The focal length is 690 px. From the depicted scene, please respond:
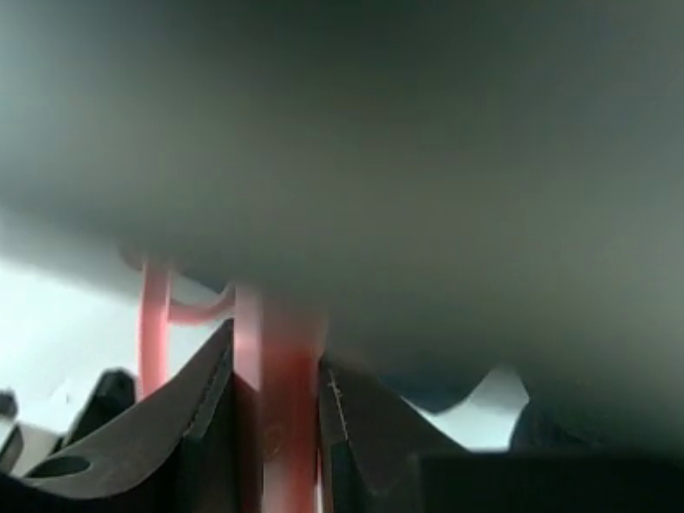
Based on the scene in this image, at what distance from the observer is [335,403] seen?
95 mm

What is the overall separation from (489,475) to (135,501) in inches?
1.04

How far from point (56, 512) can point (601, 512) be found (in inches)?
1.23

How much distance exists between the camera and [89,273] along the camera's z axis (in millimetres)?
763

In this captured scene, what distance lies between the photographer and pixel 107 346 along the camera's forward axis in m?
0.782

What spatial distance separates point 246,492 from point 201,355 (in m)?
0.024

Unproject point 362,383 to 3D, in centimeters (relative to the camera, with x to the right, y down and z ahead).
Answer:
(0.3, 1.9, 10.3)

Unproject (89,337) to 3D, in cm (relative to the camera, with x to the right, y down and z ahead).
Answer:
(-28.6, 9.2, 77.1)

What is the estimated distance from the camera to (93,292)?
768 mm

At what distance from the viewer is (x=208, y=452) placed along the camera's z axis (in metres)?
0.081

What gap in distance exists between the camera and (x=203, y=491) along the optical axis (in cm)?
7.6

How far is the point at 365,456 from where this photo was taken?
0.247 feet

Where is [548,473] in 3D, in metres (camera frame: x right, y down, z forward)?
(0.010, 0.010, 0.034)

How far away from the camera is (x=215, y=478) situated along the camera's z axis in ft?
0.275

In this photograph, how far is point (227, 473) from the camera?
0.311 ft
